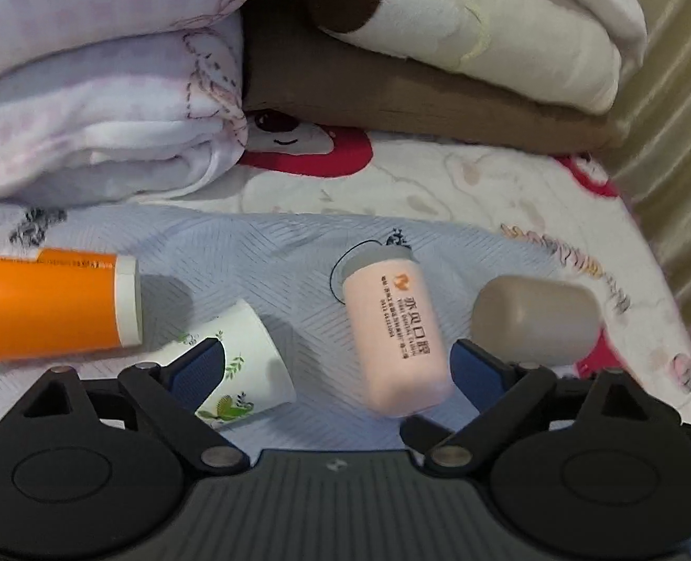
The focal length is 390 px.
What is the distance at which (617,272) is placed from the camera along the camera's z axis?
1.621 ft

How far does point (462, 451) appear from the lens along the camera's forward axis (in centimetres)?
6.4

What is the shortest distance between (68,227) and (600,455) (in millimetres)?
359

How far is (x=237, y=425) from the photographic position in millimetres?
237

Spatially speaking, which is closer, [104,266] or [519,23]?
[104,266]

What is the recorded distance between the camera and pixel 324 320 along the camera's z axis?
0.978 feet

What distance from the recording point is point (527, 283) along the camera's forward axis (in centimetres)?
28.7

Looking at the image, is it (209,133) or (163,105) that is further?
(209,133)

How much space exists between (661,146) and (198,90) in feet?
3.58

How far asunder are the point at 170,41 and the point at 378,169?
26.7 centimetres

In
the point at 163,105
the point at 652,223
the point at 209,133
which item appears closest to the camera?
the point at 163,105

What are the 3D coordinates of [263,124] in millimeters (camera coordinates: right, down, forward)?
(-96, -182, 426)

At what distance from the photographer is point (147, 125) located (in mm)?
245

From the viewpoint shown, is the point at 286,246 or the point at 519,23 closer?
the point at 286,246

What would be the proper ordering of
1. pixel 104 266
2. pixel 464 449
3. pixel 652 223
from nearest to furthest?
pixel 464 449 < pixel 104 266 < pixel 652 223

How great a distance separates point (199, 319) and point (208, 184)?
0.14 metres

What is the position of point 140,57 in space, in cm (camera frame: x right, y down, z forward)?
(-15.5, -16.7, 23.1)

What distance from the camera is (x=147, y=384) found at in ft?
0.28

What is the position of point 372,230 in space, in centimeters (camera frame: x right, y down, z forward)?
(2.5, -4.5, 35.6)

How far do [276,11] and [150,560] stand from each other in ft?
1.65

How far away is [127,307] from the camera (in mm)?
203

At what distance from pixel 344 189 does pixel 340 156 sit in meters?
0.06

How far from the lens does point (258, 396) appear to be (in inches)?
8.10
